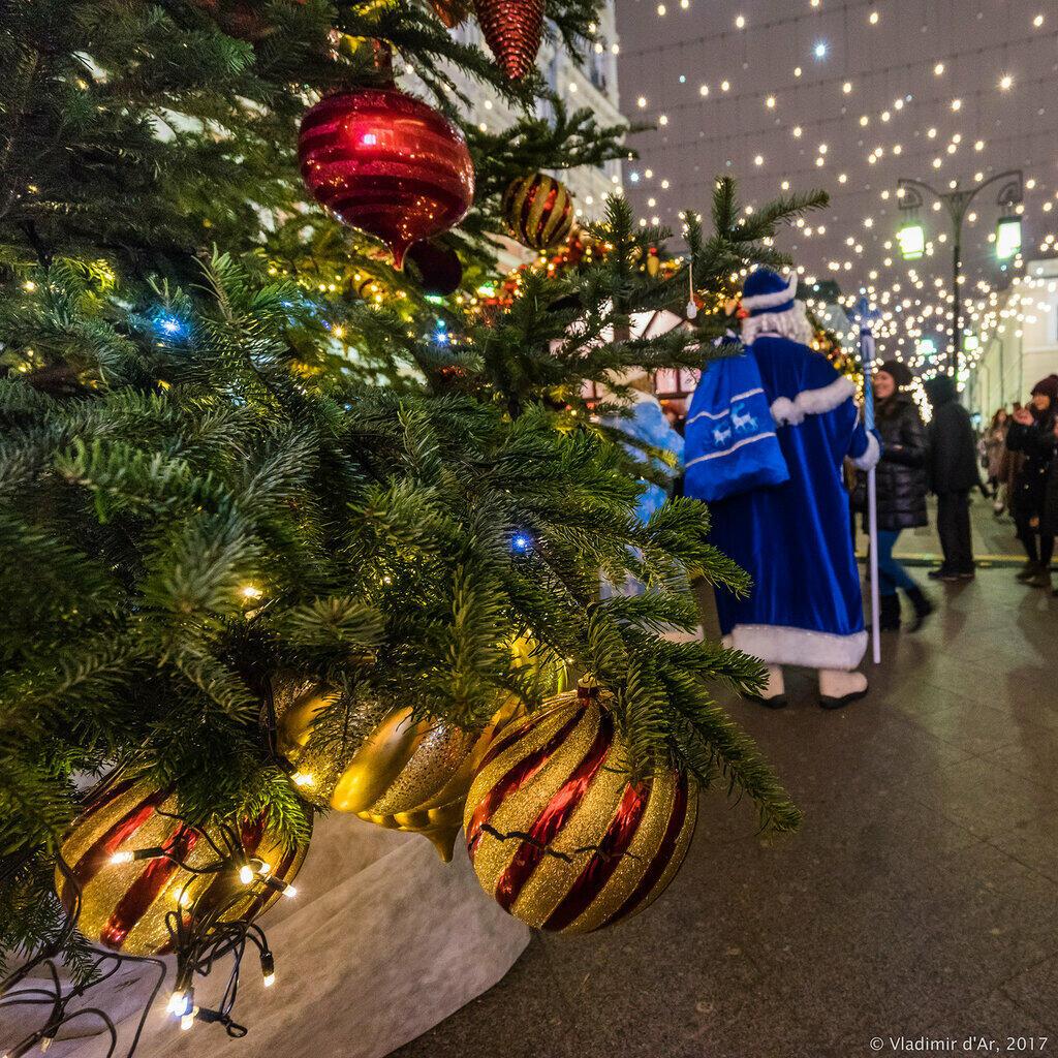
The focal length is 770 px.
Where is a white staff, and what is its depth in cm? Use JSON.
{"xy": [872, 485], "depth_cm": 381.6}
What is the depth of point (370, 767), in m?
1.193
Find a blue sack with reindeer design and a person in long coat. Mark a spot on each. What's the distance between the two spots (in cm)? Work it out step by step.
Blue sack with reindeer design: pixel (730, 430), depth ~ 319.3 cm
Person in long coat: pixel (799, 510), depth ~ 327.7 cm
Gap across the image ~ 45.7 cm
Depth gap = 327.7 - 319.3 = 8.4 cm
Straight-line distance = sqrt(gap across the image**2 + depth gap**2) = sqrt(45.7**2 + 8.4**2) = 46.5 cm
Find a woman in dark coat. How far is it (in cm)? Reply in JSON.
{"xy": [898, 489], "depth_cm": 459.8}
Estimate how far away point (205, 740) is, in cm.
104.1
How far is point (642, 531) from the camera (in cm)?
115.7
